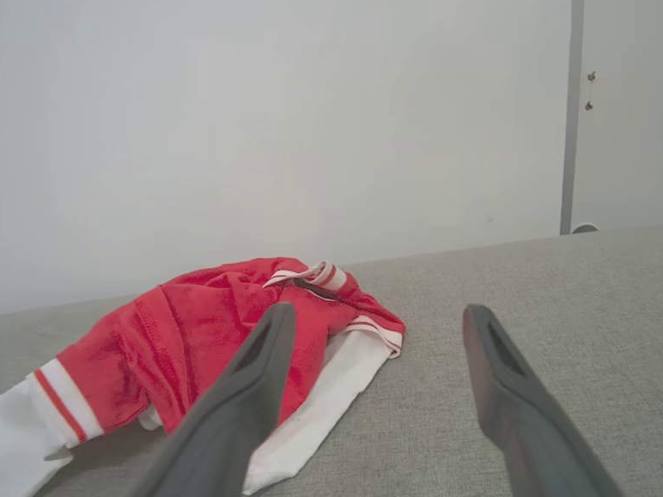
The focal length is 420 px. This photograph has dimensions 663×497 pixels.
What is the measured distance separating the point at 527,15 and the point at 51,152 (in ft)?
2.076

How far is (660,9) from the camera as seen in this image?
18.78 inches

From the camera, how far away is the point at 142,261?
2.163 ft

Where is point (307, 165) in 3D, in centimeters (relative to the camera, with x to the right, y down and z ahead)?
(-3.2, -11.1, 57.3)

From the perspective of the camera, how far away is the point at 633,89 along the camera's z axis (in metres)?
0.523

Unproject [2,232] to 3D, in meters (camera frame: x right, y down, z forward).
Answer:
(-0.485, -0.024, 0.660)

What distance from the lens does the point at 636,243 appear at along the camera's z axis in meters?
0.377

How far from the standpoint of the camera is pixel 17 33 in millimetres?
529

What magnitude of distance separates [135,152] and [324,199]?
25.8 centimetres

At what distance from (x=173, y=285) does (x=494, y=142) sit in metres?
0.432

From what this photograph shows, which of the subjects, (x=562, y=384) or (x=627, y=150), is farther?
(x=627, y=150)

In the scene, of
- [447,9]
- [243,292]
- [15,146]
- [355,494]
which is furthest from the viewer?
[15,146]

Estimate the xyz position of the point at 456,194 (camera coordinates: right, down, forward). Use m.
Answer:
(0.171, -0.074, 0.572)

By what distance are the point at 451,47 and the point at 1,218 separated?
0.670m

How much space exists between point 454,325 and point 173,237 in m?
0.464

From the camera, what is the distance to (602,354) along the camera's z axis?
25.8 cm

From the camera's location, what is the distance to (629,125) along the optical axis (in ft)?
1.782

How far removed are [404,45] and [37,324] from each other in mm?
518

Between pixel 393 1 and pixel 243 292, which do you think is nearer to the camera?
pixel 243 292

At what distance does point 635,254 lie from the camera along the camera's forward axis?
35.6cm

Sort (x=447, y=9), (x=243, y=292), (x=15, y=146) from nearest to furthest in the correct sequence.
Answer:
(x=243, y=292)
(x=447, y=9)
(x=15, y=146)

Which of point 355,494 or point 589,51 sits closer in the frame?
point 355,494

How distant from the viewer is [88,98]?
55.8 centimetres
